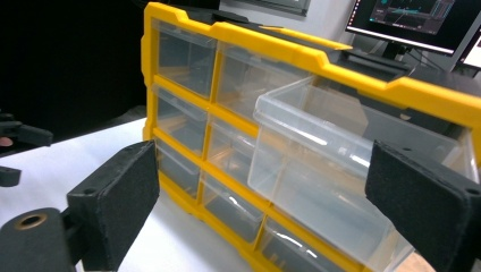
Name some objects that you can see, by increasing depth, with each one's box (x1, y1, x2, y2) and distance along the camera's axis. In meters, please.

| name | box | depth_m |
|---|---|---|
| yellow drawer organizer | [142, 3, 481, 271] | 0.325 |
| clear plastic drawer | [208, 119, 255, 185] | 0.332 |
| clear plastic drawer | [153, 20, 217, 97] | 0.333 |
| clear plastic drawer | [203, 175, 263, 243] | 0.361 |
| clear plastic drawer | [153, 86, 208, 155] | 0.374 |
| clear plastic drawer | [155, 139, 200, 198] | 0.442 |
| black computer monitor | [458, 26, 481, 70] | 1.326 |
| black computer monitor | [346, 0, 481, 58] | 1.374 |

